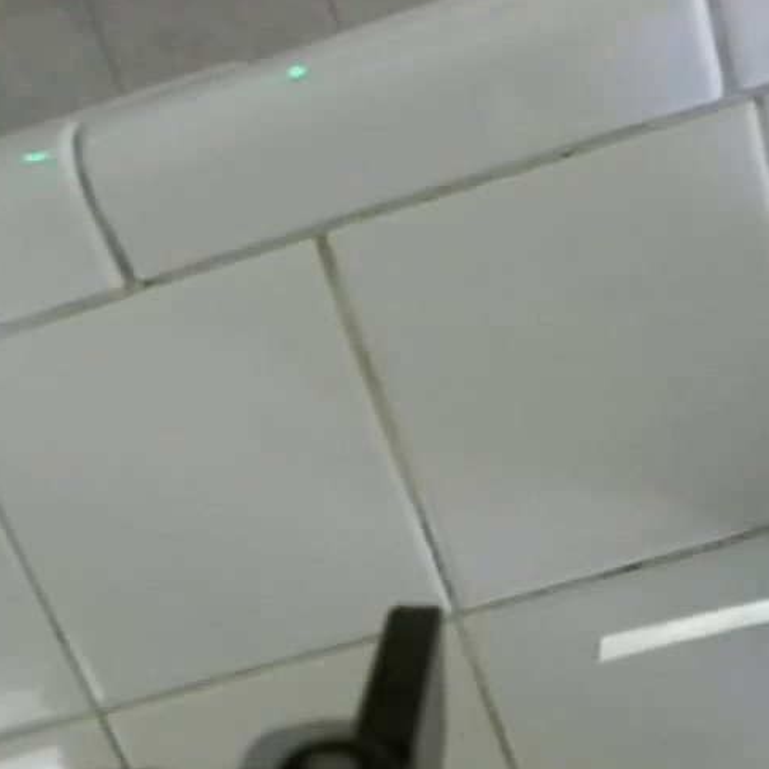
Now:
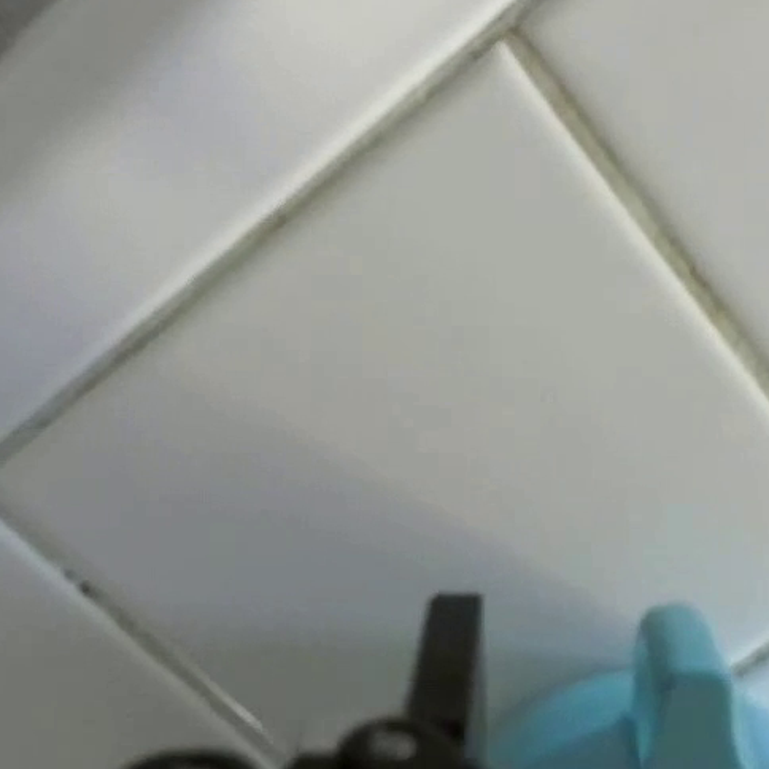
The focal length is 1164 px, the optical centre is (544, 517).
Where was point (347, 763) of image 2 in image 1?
on the gripper
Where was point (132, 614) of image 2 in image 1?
out of view
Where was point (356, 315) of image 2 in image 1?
out of view
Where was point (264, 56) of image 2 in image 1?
out of view
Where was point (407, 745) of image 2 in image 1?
on the gripper
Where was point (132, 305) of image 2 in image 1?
out of view
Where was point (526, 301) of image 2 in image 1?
out of view
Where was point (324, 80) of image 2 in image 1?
out of view
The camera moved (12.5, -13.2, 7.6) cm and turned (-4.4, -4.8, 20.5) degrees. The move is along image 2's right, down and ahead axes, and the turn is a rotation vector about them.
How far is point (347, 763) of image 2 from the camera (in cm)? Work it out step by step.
In image 1: it moves with the camera, so can't triangulate
Depth ≈ 11.6 cm
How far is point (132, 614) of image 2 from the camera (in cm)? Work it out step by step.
In image 1: out of view, so can't triangulate
Depth ≈ 20.3 cm
